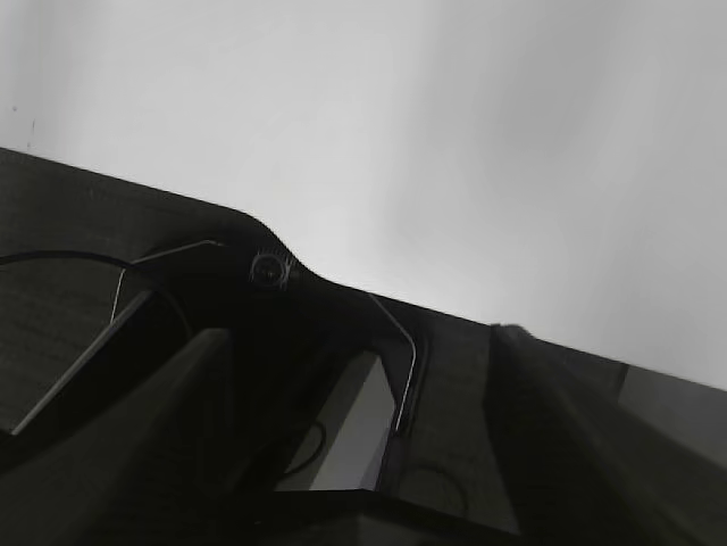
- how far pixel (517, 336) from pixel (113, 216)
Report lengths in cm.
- 116.8 cm.
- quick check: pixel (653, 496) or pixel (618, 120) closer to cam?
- Pixel (653, 496).
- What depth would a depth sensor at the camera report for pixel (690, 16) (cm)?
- 25.5 cm.
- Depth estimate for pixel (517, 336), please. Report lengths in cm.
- 11.0 cm.
